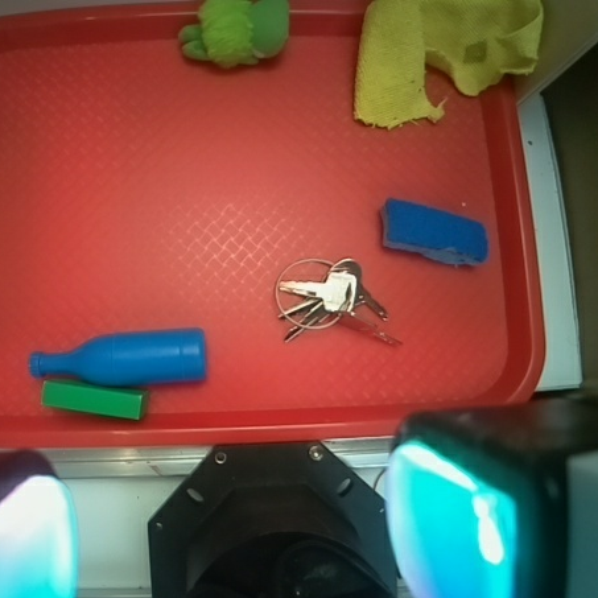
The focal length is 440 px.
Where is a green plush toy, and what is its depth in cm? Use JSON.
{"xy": [234, 31], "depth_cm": 26.7}
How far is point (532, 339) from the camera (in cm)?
27.2
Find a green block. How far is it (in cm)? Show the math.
Position in the image: (94, 400)
Endpoints: (43, 393), (143, 406)
Size in the image = √((143 - 43)² + (406 - 393)²) = 101 px
Actual size ≈ 6.1 cm
Distance = focal length · actual size / size in the image = 440 · 6.1 / 101 = 26.6 cm
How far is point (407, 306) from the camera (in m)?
0.284
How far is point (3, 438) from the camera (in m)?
0.263
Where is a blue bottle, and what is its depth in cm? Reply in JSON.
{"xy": [127, 357], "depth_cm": 25.3}
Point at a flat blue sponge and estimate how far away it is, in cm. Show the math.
Position in the image: (433, 232)
Endpoints: (428, 258), (442, 210)
Size in the image = √((442 - 428)² + (258 - 210)²) = 50 px
Actual size ≈ 3.2 cm
Distance = focal length · actual size / size in the image = 440 · 3.2 / 50 = 28.2 cm
